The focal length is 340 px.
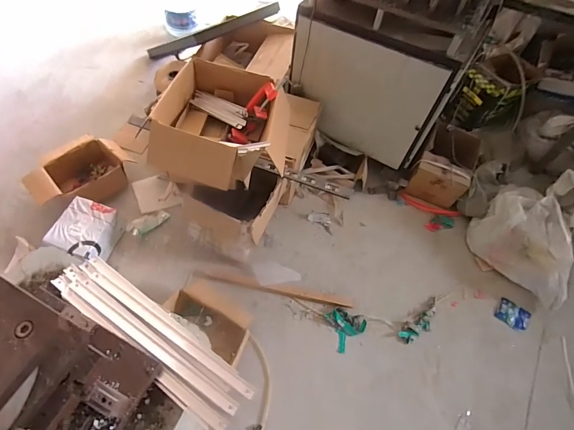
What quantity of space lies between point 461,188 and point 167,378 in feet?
5.513

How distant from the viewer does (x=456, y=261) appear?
173.7cm

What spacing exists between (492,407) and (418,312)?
42.7 cm

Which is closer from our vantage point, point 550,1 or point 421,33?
point 421,33

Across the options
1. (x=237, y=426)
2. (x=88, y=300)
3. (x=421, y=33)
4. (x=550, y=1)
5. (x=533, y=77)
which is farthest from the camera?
(x=533, y=77)

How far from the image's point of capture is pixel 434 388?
1.427 m

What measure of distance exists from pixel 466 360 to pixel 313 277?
0.713m

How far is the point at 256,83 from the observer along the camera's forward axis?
1.334 metres

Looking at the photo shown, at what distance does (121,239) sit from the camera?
1549 mm

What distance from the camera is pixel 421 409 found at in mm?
1371

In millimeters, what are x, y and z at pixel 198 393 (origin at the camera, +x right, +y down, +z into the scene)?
(-135, 270, 502)

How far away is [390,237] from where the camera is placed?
5.897ft

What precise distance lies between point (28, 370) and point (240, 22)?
211.4cm

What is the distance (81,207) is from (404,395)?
157.1 centimetres

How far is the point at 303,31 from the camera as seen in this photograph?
1.558 meters

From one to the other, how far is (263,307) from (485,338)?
97.5cm

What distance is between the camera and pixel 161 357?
52.0 cm

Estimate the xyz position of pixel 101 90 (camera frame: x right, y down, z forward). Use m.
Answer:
(-1.254, -0.837, 2.210)

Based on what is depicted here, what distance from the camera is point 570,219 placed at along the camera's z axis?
5.901 feet

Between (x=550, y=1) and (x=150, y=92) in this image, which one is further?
(x=150, y=92)

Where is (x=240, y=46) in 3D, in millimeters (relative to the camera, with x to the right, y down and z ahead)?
(-283, -997, 2017)

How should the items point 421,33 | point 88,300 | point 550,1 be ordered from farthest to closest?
point 550,1, point 421,33, point 88,300

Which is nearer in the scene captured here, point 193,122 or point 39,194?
point 193,122
